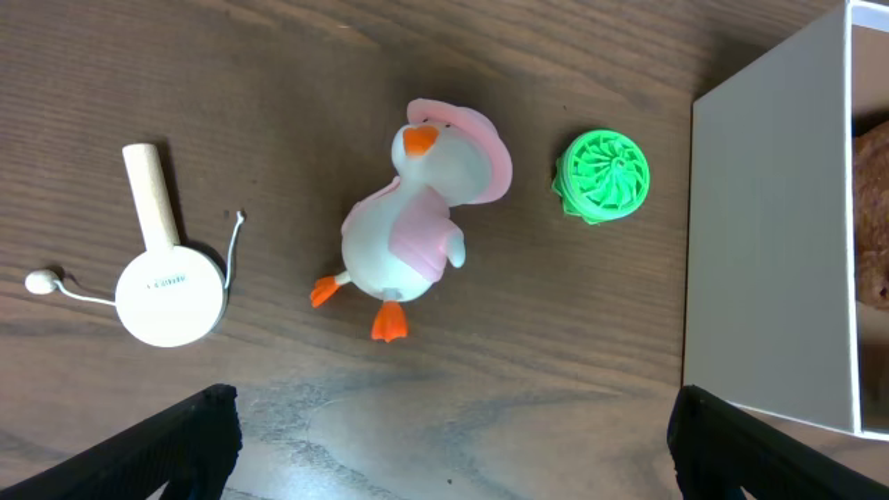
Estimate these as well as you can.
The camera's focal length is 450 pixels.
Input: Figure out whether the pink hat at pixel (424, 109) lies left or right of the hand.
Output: left
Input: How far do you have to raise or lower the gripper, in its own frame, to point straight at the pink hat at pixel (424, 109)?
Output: up by 3.7 centimeters
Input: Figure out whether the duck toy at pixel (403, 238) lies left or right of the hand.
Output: left
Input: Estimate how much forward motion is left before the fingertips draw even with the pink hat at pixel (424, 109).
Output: 16.1 centimeters
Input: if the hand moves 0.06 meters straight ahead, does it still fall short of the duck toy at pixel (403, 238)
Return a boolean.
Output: true
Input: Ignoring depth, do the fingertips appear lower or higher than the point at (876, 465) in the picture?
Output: higher
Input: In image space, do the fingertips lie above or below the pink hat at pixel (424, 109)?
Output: below
